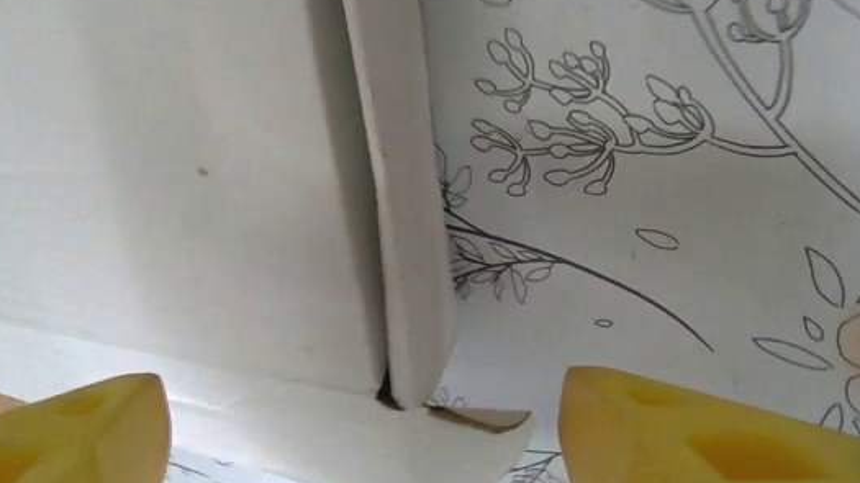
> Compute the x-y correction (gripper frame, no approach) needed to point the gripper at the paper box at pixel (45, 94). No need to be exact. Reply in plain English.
The gripper should go 63 millimeters to the left and 30 millimeters up.
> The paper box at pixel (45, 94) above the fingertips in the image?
Yes.
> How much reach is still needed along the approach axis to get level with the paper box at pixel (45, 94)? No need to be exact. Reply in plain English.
Looks like 51 millimeters.
